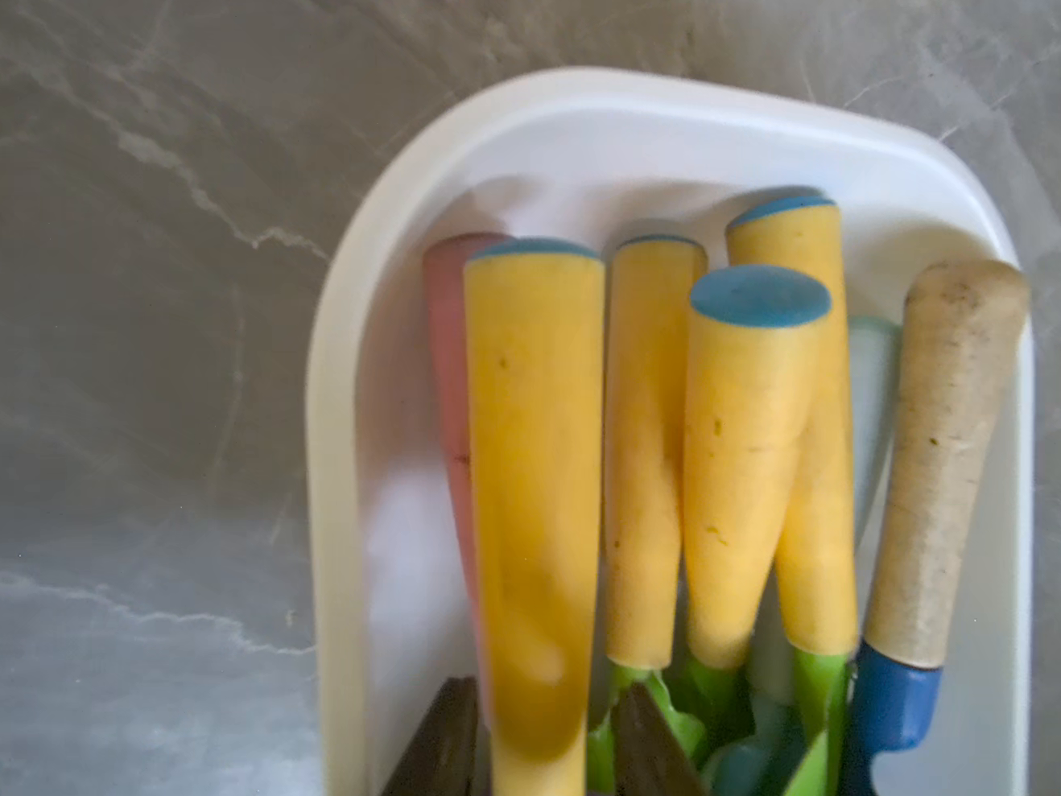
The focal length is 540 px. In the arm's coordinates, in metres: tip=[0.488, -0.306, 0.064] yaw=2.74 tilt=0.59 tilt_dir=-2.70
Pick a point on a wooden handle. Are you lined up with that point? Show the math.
Wooden handle: at (967, 303)
Going straight down, the gripper lands at: (531, 712)
Offset right in the image: about 0.096 m
Offset up in the image: about 0.070 m
Image right, in the arm's axes = (cos(yaw), sin(yaw)) = (cos(2.74), sin(2.74)) = (-0.920, 0.391)
Image up, in the arm's axes = (-sin(yaw), cos(yaw)) = (-0.391, -0.920)
Move = offset right * image right + offset up * image up = 0.096 * (-0.920, 0.391) + 0.070 * (-0.391, -0.920) = (-0.116, -0.027) m
New position = tip + move = (0.488, -0.306) + (-0.116, -0.027) = (0.372, -0.333) m
Distance to move = sqrt((-0.116)^2 + (-0.027)^2) = 0.119 m
Lined up (within 0.02 m)? 0.119 >= 0.02, so no
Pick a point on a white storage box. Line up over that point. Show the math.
White storage box: at (575, 154)
Going straight down, the gripper lands at: (531, 712)
Offset right in the image: about 0.008 m
Offset up in the image: about 0.091 m
Image right, in the arm's axes = (cos(yaw), sin(yaw)) = (cos(2.74), sin(2.74)) = (-0.920, 0.391)
Image up, in the arm's axes = (-sin(yaw), cos(yaw)) = (-0.391, -0.920)
Move = offset right * image right + offset up * image up = 0.008 * (-0.920, 0.391) + 0.091 * (-0.391, -0.920) = (-0.043, -0.081) m
New position = tip + move = (0.488, -0.306) + (-0.043, -0.081) = (0.445, -0.387) m
Distance to move = sqrt((-0.043)^2 + (-0.081)^2) = 0.092 m
Lined up already (within 0.02 m)? 0.092 >= 0.02, so no
